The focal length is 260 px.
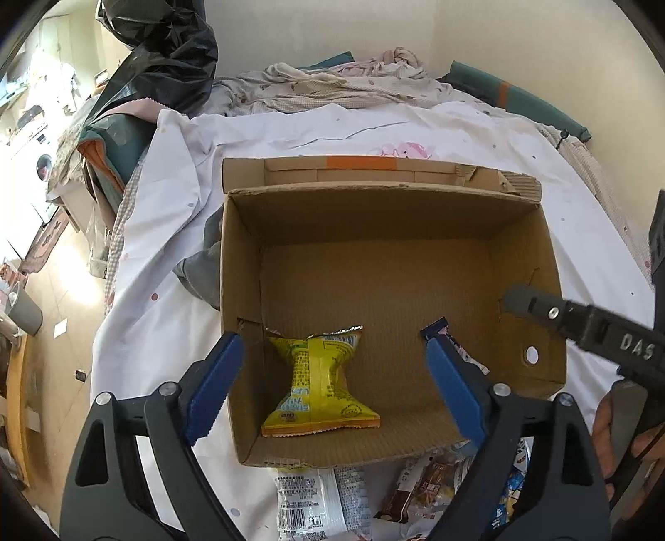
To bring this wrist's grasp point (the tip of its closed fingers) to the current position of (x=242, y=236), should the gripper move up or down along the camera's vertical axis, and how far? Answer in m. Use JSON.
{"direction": "up", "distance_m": 0.058}

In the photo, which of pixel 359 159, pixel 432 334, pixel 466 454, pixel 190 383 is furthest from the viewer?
pixel 359 159

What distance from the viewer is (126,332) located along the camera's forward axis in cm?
23.5

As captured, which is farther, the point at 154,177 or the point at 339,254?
the point at 154,177

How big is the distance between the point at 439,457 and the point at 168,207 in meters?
0.481

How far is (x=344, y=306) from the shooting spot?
0.809 ft

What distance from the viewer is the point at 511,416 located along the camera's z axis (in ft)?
0.174

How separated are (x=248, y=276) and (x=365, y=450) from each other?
0.522 ft

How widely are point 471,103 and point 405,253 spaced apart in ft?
3.105

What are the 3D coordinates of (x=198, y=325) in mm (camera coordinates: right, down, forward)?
(-155, 66, 258)

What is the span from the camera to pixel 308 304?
0.244 meters

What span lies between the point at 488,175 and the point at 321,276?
0.805 feet

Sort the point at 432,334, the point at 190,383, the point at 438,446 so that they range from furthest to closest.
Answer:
the point at 432,334 > the point at 438,446 > the point at 190,383

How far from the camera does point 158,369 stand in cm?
22.0

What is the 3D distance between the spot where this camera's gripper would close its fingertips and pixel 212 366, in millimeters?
66

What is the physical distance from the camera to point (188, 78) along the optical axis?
1.540ft

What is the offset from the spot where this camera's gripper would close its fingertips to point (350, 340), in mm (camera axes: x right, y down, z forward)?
(15, 30, 90)

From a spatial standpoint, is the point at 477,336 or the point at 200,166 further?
the point at 200,166

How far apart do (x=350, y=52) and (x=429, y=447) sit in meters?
1.769

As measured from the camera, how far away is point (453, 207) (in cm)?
20.0

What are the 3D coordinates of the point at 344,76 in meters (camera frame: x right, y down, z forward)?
(0.057, -1.013, 1.089)

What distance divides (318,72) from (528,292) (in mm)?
1099

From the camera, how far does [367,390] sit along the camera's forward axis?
0.733 feet

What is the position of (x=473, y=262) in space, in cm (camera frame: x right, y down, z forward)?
(16.5, -0.6, 27.2)

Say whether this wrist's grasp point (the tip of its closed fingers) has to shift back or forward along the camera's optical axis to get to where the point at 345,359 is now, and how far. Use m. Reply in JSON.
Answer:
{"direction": "forward", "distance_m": 0.075}

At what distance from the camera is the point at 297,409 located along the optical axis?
162mm

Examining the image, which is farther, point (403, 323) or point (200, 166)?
point (200, 166)
